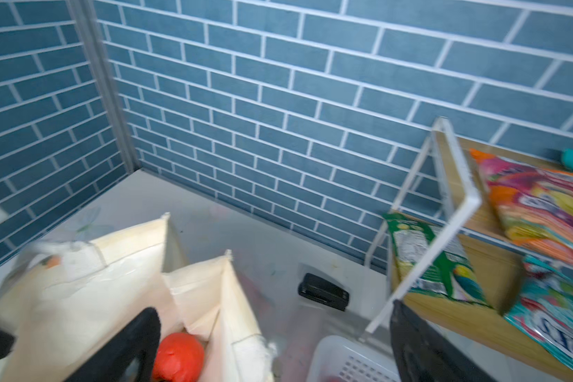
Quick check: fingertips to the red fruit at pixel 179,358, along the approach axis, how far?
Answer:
143 millimeters ahead.
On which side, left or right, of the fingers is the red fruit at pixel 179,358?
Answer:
It's left for the red fruit at pixel 179,358.
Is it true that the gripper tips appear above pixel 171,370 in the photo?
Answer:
Yes.
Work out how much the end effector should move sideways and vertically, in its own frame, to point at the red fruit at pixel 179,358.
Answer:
It's 132 millimeters to the left and 289 millimeters down in the gripper's frame.
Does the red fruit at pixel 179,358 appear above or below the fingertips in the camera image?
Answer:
The red fruit at pixel 179,358 appears below the fingertips in the camera image.
